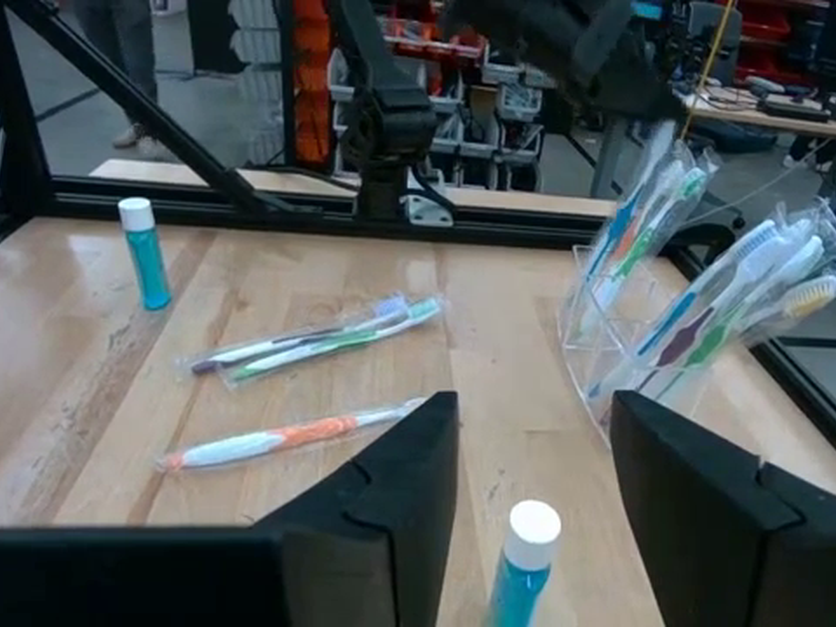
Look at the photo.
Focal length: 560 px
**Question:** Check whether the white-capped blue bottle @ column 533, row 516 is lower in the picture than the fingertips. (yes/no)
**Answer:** Yes.

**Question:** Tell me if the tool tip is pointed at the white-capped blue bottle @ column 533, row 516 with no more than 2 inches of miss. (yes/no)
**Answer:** no

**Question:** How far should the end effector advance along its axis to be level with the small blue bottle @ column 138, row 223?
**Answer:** Still 13 inches.

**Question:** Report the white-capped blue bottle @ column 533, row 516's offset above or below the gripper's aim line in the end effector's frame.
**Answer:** You'd move 4 inches down.

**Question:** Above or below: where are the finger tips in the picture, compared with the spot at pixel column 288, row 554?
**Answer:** The finger tips appear above the spot at pixel column 288, row 554 in the picture.

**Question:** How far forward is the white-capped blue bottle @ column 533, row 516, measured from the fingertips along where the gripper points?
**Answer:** About 4 inches.

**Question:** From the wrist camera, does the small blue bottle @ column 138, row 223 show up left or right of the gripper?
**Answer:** Confirmed: left.

